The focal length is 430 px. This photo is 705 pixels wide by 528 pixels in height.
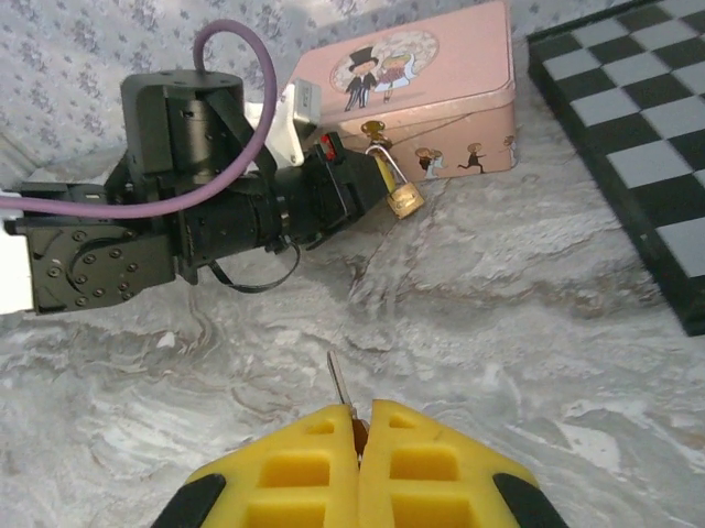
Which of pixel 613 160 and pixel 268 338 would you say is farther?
pixel 268 338

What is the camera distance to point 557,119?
42.5cm

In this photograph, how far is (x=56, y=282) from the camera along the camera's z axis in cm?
23.7

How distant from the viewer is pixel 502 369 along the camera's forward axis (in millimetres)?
292

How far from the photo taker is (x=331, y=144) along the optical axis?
33.1 centimetres

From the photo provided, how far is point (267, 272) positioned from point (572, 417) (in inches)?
11.45

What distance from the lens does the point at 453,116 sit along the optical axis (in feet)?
1.220

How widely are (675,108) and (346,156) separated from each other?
25.9cm

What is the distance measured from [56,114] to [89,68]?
0.476 feet

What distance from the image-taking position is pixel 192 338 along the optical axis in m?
0.408

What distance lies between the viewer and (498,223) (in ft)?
1.217

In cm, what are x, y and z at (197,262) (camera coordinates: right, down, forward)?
(-10.6, -0.1, 29.1)

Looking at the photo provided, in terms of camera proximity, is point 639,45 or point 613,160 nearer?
point 613,160

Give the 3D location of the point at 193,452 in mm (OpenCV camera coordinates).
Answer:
(-125, 146, 331)

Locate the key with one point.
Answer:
(336, 380)

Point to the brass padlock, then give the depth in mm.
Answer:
(404, 198), 396 mm

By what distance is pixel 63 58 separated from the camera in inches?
27.05

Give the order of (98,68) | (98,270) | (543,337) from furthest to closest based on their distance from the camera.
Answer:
(98,68)
(543,337)
(98,270)

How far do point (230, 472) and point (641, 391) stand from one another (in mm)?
274
